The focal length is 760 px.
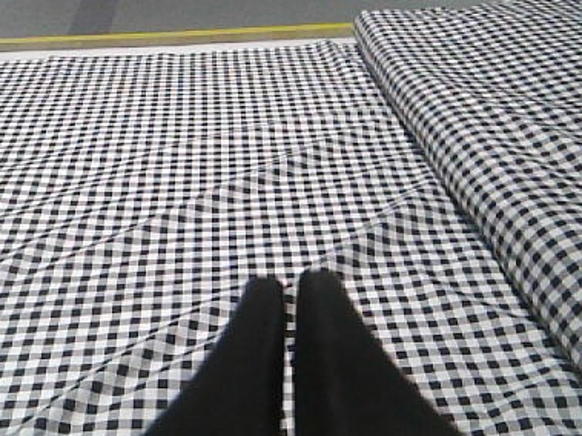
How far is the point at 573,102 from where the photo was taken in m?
1.04

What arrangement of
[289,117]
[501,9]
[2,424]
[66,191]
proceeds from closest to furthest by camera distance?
[2,424] < [66,191] < [289,117] < [501,9]

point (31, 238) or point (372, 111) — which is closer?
point (31, 238)

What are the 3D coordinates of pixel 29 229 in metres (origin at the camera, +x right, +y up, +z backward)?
(-0.324, -0.014, -0.956)

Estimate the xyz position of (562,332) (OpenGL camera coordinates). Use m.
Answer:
(0.253, -0.105, -0.726)

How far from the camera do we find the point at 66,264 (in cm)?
89.0

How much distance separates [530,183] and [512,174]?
2.9 centimetres

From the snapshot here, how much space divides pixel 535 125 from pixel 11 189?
2.303 ft

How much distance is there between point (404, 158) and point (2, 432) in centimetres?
61.8

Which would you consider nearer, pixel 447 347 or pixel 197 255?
pixel 447 347

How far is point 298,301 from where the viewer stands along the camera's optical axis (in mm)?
105

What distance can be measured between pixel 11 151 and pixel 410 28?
70.9cm

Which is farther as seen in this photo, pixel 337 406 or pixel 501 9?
pixel 501 9

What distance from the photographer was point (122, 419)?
2.281ft

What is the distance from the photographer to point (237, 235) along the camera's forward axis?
0.93m

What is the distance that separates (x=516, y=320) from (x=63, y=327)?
18.14 inches

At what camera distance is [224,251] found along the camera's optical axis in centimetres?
90.4

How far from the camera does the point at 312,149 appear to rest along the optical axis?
3.623ft

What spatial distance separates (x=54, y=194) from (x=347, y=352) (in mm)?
986

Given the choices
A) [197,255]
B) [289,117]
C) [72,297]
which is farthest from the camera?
[289,117]

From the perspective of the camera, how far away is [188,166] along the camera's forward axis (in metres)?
1.07

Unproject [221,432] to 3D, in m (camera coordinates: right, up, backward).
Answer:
(-0.007, -0.021, -0.076)

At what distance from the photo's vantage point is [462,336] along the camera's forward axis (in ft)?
2.53
